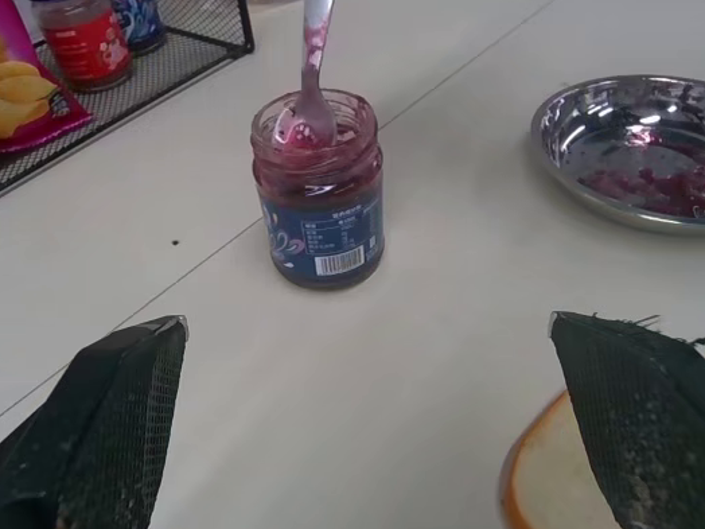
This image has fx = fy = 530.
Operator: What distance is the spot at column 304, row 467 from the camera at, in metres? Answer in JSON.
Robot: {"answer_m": 0.199}
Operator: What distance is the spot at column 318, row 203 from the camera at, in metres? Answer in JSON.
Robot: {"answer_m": 0.221}
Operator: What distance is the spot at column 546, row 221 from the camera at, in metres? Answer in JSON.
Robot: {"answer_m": 0.288}
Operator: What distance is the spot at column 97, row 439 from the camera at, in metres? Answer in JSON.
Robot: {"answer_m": 0.061}
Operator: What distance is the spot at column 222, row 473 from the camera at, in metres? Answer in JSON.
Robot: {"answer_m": 0.199}
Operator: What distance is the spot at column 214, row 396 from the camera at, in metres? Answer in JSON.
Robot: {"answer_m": 0.224}
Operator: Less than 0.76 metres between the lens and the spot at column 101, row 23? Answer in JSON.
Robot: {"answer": true}
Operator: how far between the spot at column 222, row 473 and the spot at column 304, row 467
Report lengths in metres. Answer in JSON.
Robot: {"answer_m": 0.032}
